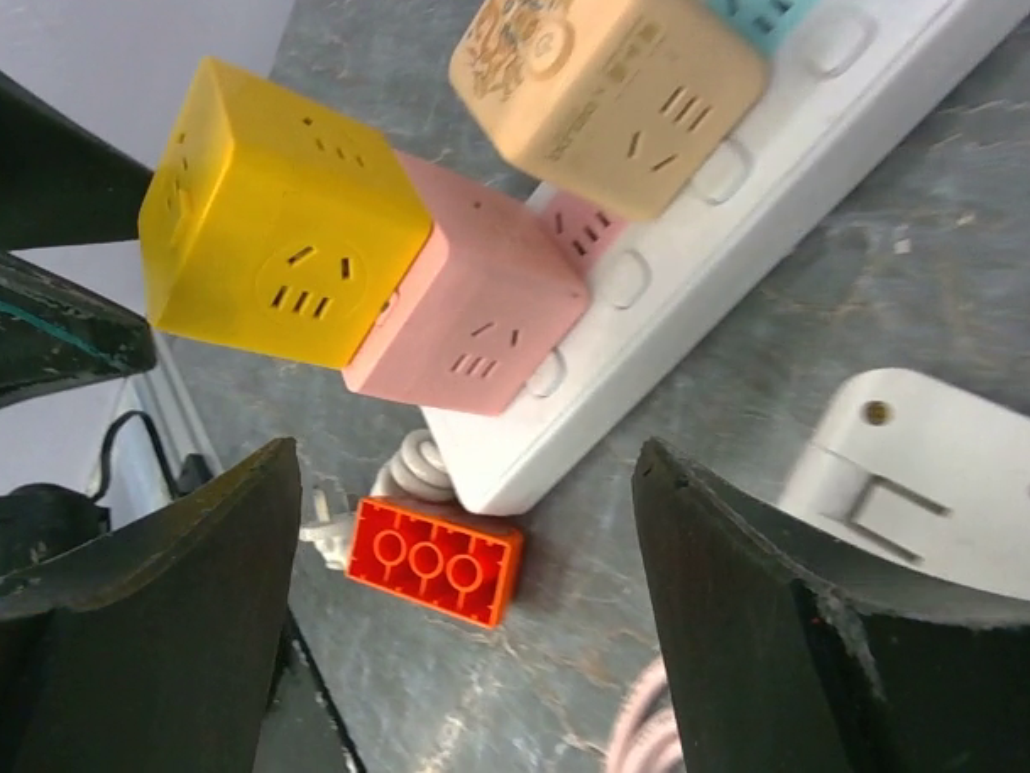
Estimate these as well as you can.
Q1. Hey, how wide's the yellow cube at column 286, row 222? No need to be exact. Answer in a sentence.
A1. Edge to edge, the yellow cube at column 286, row 222 spans 8 centimeters.

Q2. Checking: how far is the pink plug at column 491, row 298 from my camera right now? No need to be exact. Answer in a sentence.
A2. The picture puts the pink plug at column 491, row 298 at a depth of 22 centimeters.

Q3. How far is the white adapter at column 888, row 41 from where the picture was taken? No need to be exact. Answer in a sentence.
A3. The white adapter at column 888, row 41 appears at a camera distance of 18 centimeters.

